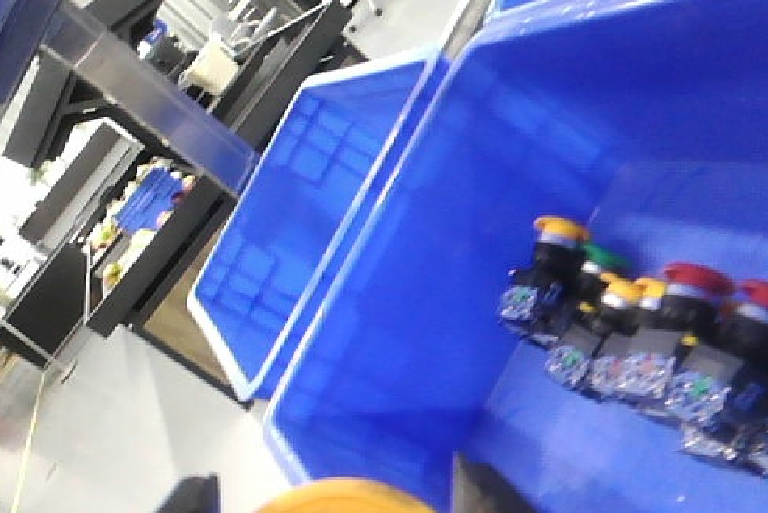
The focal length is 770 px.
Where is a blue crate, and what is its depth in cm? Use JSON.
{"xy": [349, 123], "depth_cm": 99.0}
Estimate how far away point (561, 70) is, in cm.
49.7
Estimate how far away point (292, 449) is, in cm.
49.9
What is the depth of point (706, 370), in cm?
37.4
